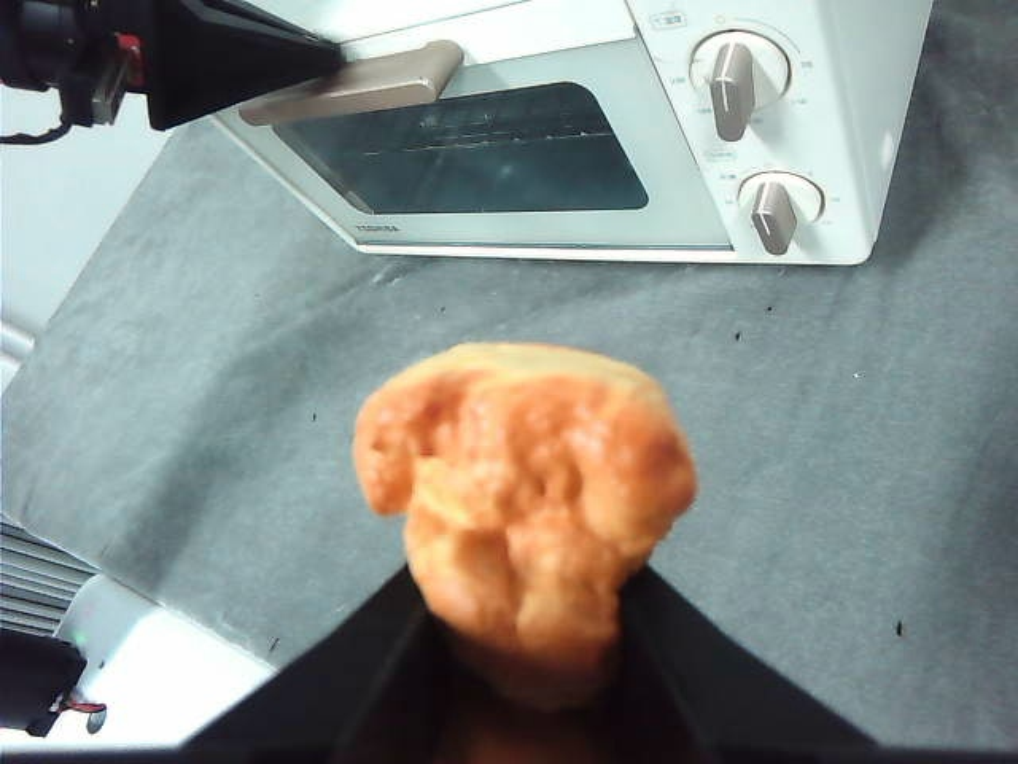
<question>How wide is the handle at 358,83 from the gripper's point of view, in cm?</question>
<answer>about 2.3cm</answer>
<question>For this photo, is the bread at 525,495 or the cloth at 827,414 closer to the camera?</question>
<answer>the bread</answer>
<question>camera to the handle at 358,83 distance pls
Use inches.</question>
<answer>about 12.9in</answer>
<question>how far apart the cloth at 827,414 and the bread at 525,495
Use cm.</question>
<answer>about 30.0cm</answer>
